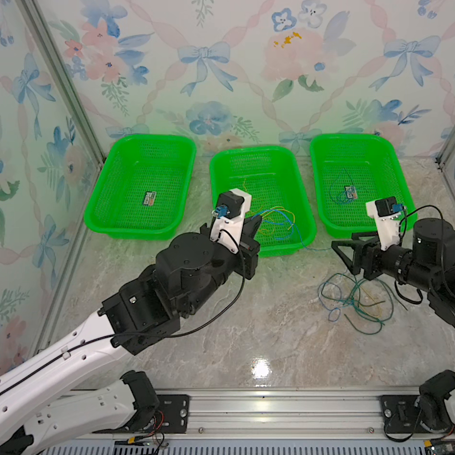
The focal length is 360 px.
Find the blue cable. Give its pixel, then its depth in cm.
(337, 187), 115.5 cm
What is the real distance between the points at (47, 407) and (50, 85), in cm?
84.5
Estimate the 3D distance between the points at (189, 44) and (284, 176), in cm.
48.7
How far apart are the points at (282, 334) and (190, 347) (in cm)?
21.9
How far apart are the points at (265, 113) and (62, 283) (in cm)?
76.6
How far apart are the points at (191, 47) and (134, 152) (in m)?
0.395
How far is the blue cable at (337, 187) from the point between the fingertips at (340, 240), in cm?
44.4
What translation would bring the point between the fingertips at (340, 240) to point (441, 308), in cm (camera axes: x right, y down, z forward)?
10.1, 7.7, -19.9
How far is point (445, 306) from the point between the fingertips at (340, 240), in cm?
24.1
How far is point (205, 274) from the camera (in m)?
0.461
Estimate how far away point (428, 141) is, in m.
1.216
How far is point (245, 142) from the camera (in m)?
1.227
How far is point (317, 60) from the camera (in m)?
0.998
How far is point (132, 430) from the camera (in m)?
0.663
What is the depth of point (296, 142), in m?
1.227
